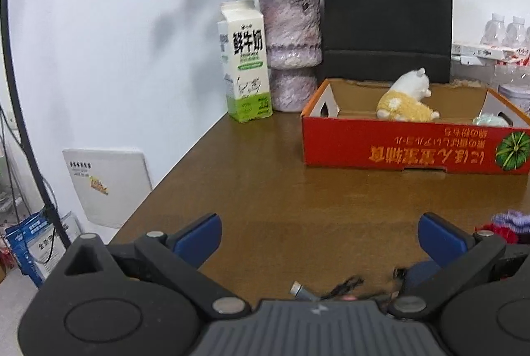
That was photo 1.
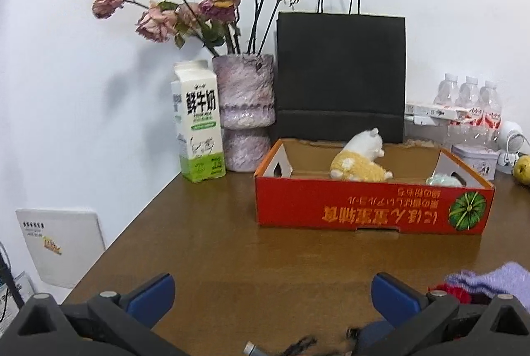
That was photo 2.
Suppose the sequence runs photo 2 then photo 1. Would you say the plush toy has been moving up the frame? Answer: yes
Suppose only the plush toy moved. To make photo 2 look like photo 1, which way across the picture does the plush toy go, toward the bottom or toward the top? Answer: toward the top
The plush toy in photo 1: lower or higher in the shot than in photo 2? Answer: higher
